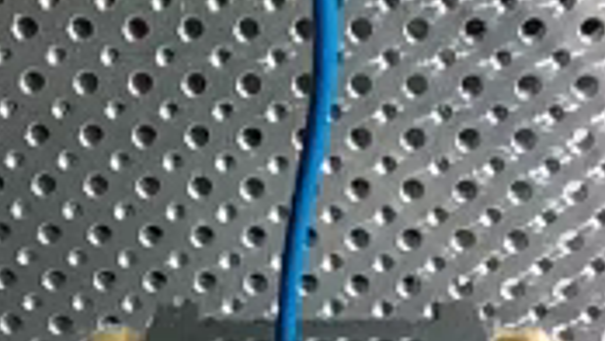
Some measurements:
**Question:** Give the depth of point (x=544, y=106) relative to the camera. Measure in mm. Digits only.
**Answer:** 375

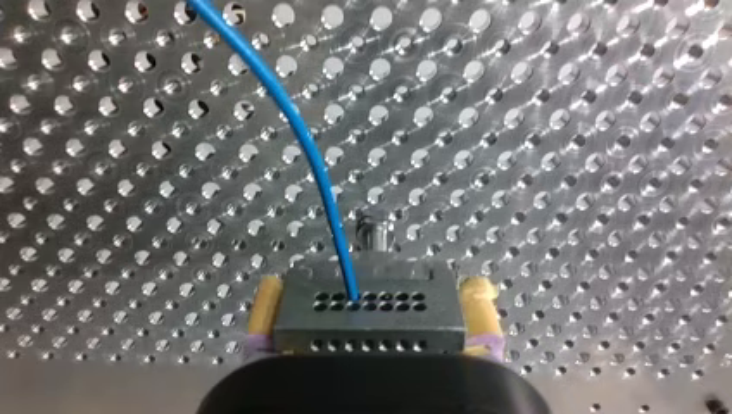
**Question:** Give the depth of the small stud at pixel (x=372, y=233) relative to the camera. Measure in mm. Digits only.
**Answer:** 251

